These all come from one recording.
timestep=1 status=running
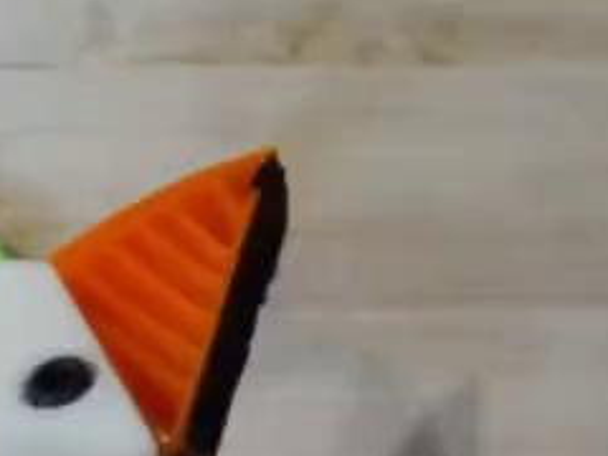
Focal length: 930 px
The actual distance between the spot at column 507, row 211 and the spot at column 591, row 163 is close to 2 in.
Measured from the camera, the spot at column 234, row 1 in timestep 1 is 21 in away.
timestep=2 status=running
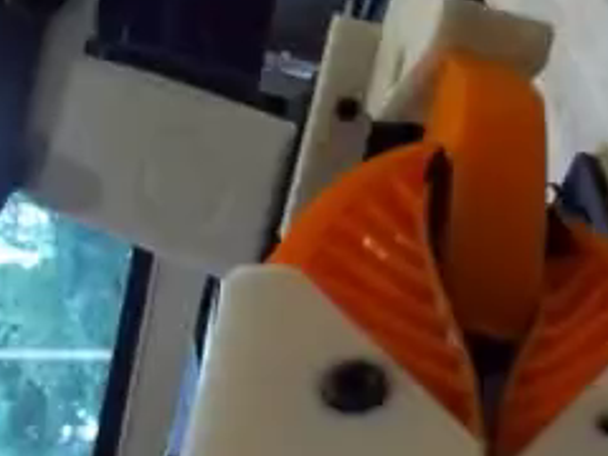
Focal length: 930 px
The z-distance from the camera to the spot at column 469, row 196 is 7 in.
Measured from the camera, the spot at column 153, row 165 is 13 in away.
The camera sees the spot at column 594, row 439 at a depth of 5 in.
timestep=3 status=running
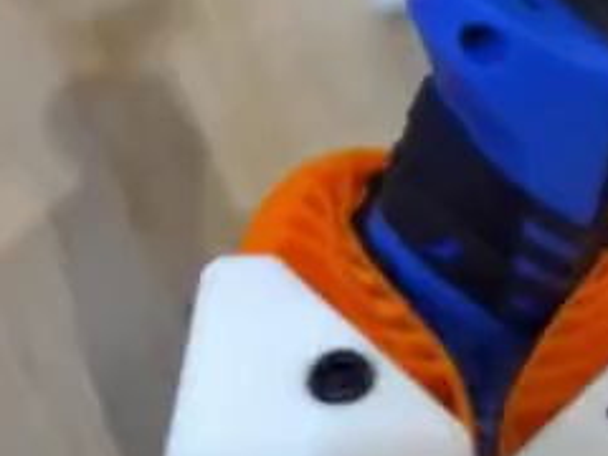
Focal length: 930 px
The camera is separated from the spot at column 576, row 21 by 5 in.
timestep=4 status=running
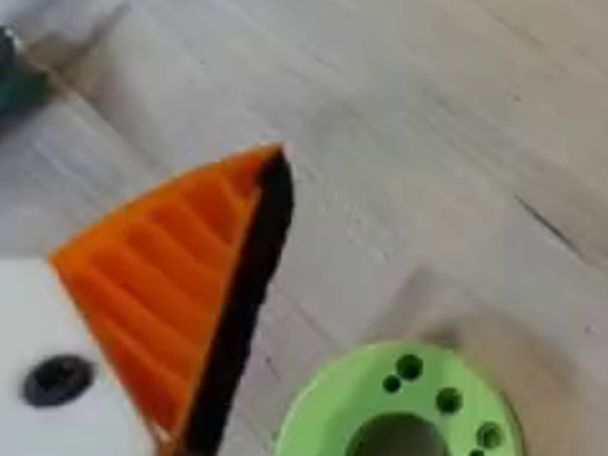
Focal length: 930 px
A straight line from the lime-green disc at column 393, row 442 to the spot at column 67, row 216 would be 7 in long.
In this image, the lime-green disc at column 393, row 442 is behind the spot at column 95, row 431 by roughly 9 in.
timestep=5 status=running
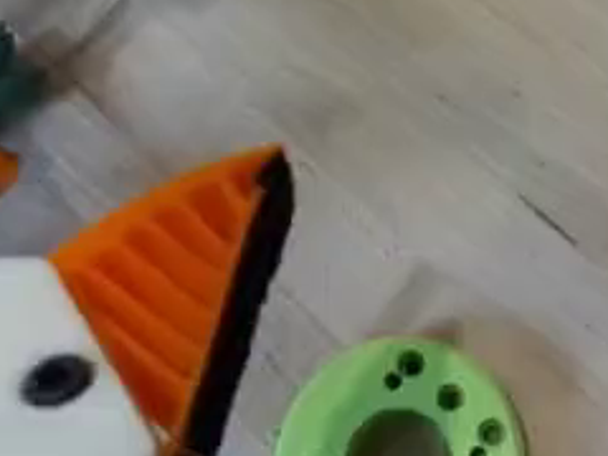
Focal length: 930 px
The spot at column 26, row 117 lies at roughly 17 in from the camera.
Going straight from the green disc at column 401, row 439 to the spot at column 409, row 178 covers 4 in.
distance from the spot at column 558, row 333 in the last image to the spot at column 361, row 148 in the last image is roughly 4 in
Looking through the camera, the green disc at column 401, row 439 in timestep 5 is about 14 in away.
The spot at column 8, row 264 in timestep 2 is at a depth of 135 in.
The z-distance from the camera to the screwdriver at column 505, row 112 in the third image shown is 5 in.
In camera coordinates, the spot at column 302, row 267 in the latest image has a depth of 15 in.
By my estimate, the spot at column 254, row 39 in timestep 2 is 78 in from the camera.
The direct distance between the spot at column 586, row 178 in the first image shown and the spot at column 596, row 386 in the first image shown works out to 4 in.
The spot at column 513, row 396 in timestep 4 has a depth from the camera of 14 in.
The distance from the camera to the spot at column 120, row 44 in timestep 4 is 17 in.
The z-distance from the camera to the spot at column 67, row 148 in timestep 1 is 20 in.
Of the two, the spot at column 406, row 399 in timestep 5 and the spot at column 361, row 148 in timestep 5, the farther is the spot at column 361, row 148 in timestep 5.
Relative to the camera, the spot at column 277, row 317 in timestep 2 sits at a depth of 6 in.
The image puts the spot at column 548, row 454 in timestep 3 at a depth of 5 in.
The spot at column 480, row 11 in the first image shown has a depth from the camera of 20 in.
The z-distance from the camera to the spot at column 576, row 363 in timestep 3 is 6 in.
